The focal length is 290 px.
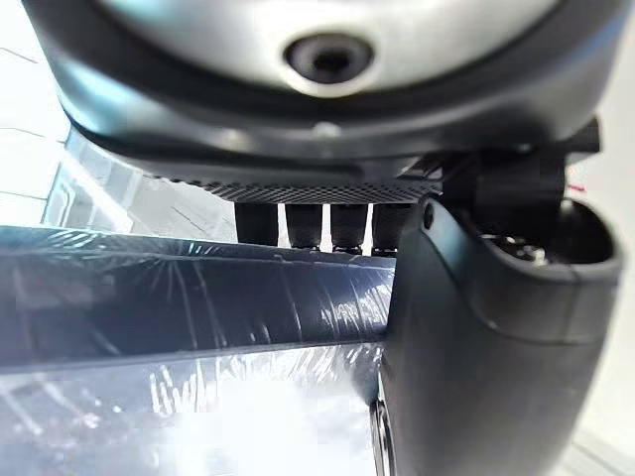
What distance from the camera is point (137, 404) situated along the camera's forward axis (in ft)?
0.210

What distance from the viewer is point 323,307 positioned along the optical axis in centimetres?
8.2

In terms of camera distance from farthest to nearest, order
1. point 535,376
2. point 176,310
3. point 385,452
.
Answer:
point 385,452 > point 176,310 > point 535,376

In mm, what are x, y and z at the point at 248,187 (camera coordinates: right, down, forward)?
(-22, -18, 79)

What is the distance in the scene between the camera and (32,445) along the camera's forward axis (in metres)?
0.060

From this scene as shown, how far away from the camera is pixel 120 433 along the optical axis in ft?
0.219

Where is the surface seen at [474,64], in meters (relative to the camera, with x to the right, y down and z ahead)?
(0.020, -0.027, 0.041)

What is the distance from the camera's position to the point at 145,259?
0.069 m

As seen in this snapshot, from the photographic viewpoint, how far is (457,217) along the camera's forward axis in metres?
0.049

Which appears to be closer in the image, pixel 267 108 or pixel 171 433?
pixel 267 108

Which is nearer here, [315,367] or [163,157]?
[163,157]

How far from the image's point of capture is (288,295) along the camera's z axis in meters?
0.080

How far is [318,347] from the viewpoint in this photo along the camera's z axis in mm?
75

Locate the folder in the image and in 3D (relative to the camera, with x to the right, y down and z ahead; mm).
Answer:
(178, 297), at (-35, 10, 67)

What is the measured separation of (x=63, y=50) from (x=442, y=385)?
0.081 metres

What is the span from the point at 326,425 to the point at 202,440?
3.6cm

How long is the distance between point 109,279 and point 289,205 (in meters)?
0.073

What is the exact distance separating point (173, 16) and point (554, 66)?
5.1 cm
